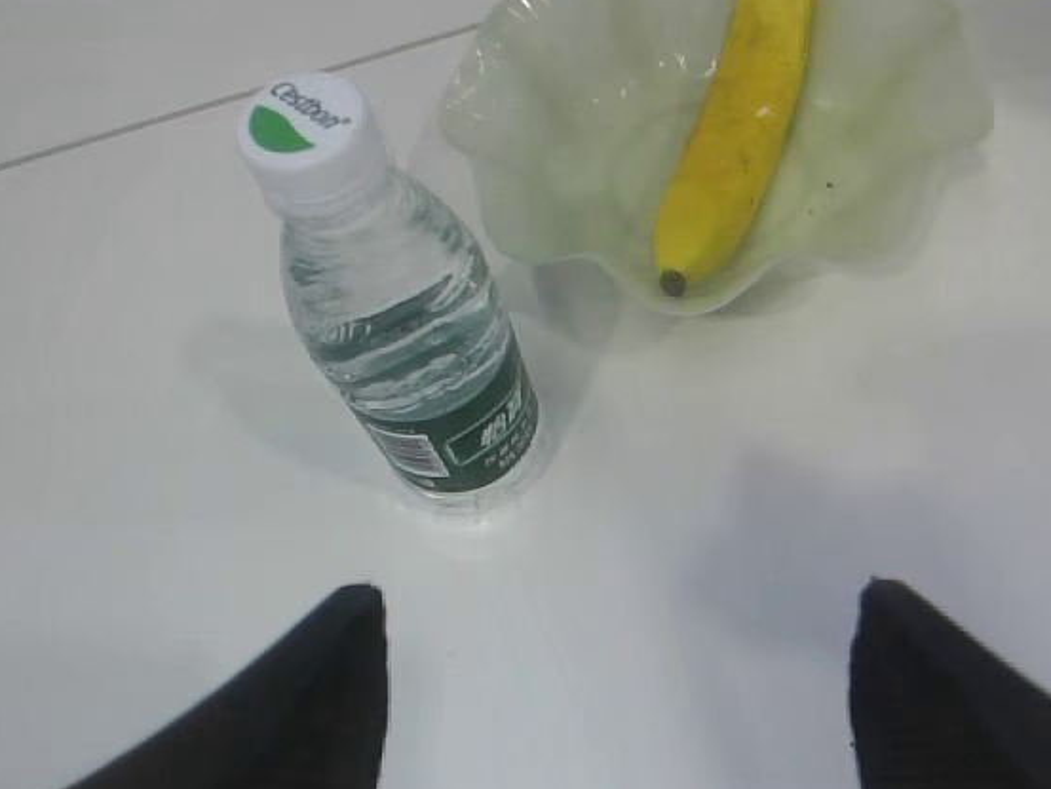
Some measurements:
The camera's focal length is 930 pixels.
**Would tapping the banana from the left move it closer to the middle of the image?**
no

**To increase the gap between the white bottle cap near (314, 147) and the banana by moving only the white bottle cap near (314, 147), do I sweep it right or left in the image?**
left

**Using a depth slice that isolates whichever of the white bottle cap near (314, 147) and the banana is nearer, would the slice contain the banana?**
no

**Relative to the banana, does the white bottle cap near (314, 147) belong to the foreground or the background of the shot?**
the foreground

